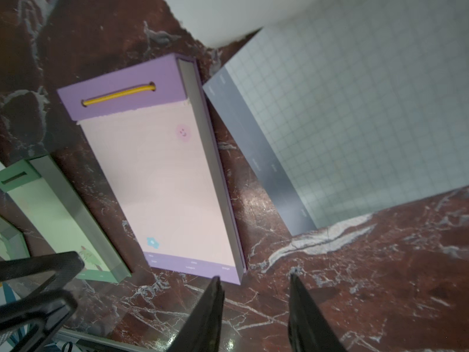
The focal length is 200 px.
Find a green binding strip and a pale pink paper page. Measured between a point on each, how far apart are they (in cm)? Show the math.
Green binding strip: at (23, 169), depth ≈ 17.7 cm
Pale pink paper page: at (146, 144), depth ≈ 12.0 cm
Offset in the image plane ≈ 14.2 cm
Depth offset = 17.7 − 12.0 = 5.7 cm
Straight-line distance = √(offset in the image plane² + depth offset²) = √(14.2² + 5.7²) = 15.3 cm
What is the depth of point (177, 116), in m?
0.105
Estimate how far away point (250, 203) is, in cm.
13.4
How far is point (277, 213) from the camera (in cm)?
13.0
